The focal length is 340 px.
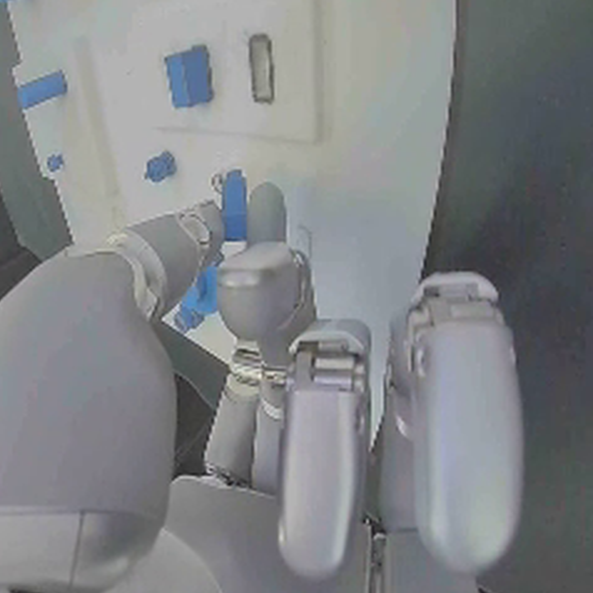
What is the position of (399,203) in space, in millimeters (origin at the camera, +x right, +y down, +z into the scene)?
(45, -31, 142)

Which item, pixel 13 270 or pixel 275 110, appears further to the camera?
pixel 13 270

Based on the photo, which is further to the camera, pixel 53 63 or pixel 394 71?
pixel 53 63

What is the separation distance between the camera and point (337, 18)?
117mm

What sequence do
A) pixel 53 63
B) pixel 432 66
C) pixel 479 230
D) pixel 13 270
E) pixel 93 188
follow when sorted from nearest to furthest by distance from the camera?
pixel 432 66
pixel 479 230
pixel 53 63
pixel 93 188
pixel 13 270

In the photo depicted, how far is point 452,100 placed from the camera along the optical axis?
118mm

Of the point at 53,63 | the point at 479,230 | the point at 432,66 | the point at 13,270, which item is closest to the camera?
the point at 432,66

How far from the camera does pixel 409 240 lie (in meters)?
0.15

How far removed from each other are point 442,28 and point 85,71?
0.23 m

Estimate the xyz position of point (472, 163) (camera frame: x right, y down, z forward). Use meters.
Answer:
(0.071, -0.040, 0.125)

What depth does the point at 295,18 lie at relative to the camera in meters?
0.12

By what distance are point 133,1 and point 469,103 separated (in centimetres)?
17.6

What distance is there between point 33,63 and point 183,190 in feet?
0.61

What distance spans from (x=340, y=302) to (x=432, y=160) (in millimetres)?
80

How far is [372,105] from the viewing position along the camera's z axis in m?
0.13

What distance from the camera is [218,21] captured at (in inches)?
5.16

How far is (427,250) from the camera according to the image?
151 millimetres

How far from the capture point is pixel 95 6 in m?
0.16

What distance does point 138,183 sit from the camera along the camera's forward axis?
23.2cm

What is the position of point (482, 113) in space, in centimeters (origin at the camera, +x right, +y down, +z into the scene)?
(7.2, -5.2, 11.5)

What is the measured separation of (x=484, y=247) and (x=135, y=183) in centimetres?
23.1

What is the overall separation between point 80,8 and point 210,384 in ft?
0.95

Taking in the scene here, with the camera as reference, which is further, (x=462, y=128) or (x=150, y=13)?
(x=150, y=13)
